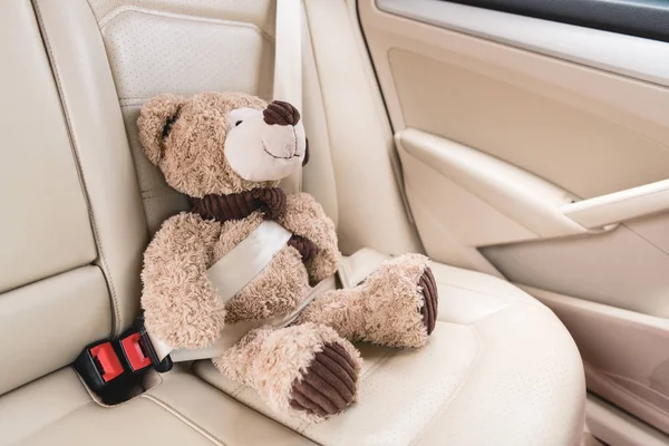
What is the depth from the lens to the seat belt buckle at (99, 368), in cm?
92.9
